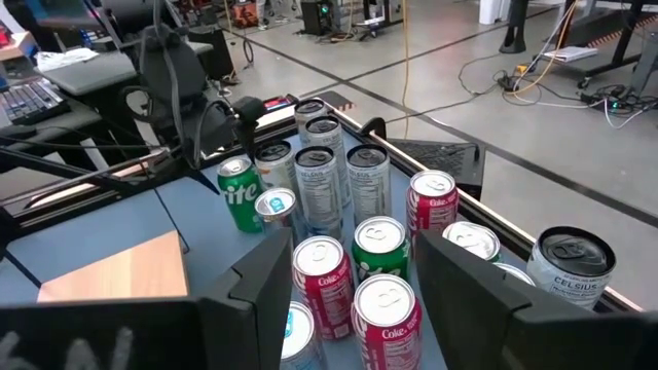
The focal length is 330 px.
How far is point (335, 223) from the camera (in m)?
0.490
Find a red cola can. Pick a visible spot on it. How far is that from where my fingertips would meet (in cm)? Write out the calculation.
Where the fingertips would meet: pixel (366, 243), depth ≈ 10.9 cm
Red cola can: pixel (433, 195), depth ≈ 40.1 cm
Forward = object depth − fingertip depth = 40.1 − 10.9 = 29.2 cm
Right of the fingertips ≈ 10.9 cm
Down from the fingertips ≈ -0.8 cm
Distance = √(forward² + right² + down²) = √(29.2² + 10.9² + (-0.8)²) = 31.2 cm
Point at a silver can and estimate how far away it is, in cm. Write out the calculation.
Location: (368, 162)
Edges: (350, 185), (390, 180)
Span in the image = √((390 − 350)² + (185 − 180)²) = 40 px
Actual span ≈ 5.2 cm
Depth = focal length × actual span ÷ span in the image = 330 × 5.2 ÷ 40 = 42.9 cm
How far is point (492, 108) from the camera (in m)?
2.576
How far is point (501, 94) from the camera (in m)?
2.744
